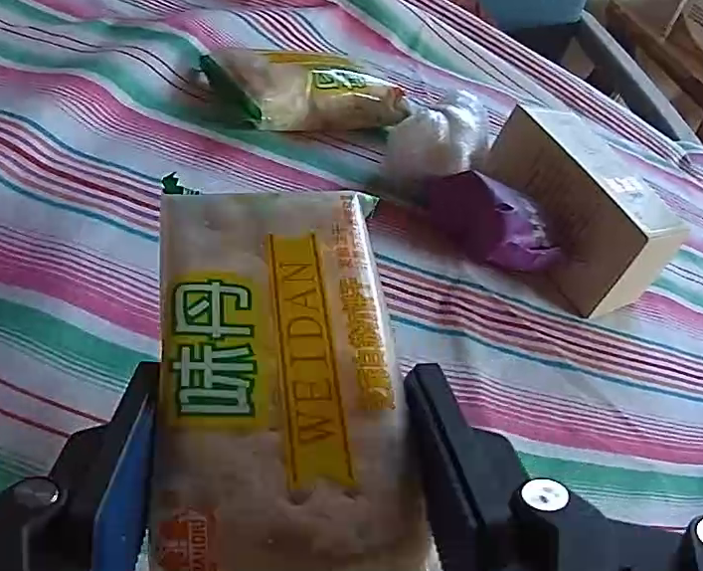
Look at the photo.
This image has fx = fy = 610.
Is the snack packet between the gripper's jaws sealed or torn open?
It looks sealed
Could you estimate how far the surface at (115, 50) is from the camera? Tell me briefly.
About 24.7 cm.
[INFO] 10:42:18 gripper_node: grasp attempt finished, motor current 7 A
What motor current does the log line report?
The log line reports a motor current of 7 A.
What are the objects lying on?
They are on a cloth with pink, green, white and blue stripes.
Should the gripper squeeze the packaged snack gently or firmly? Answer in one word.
Gently
